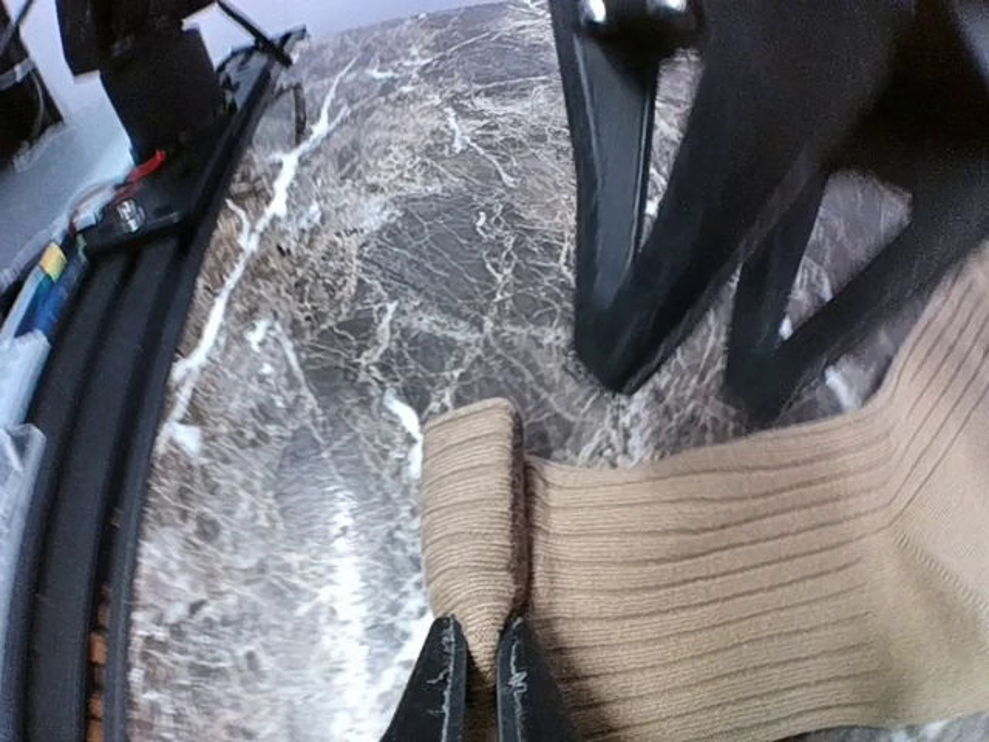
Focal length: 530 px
Pointing the fingers straight at the ribbed fabric near x=778, y=583 calls for a shift of 6.5 cm right and 0.3 cm up.
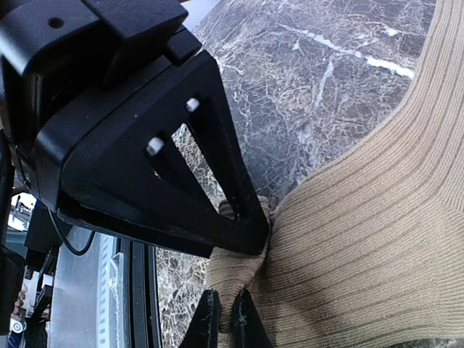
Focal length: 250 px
Pointing the fingers straight at the ribbed fabric near x=363, y=270 calls for a shift of 4.9 cm right and 2.4 cm up.
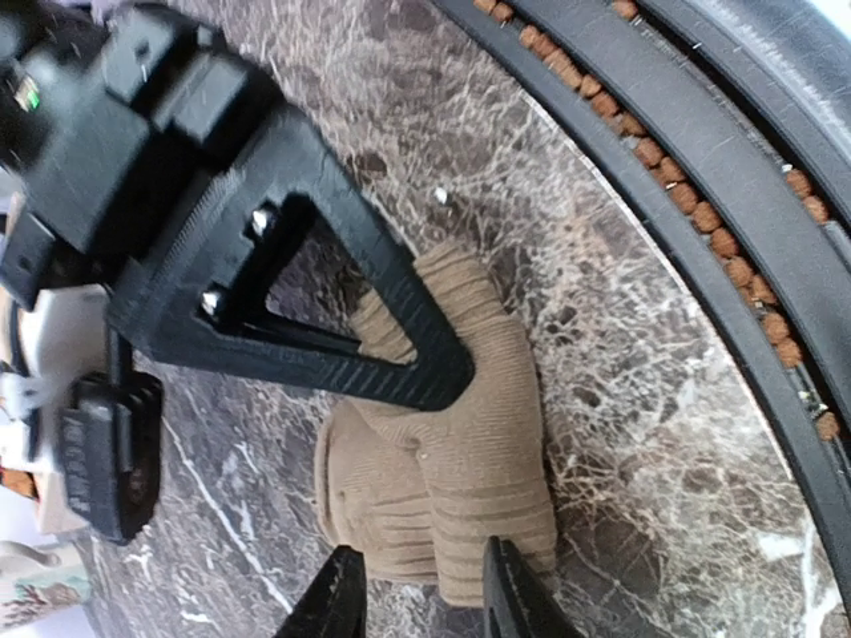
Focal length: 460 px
Pointing the fingers straight at the tan sock near x=476, y=448 calls for a shift of 1.3 cm right and 1.3 cm up.
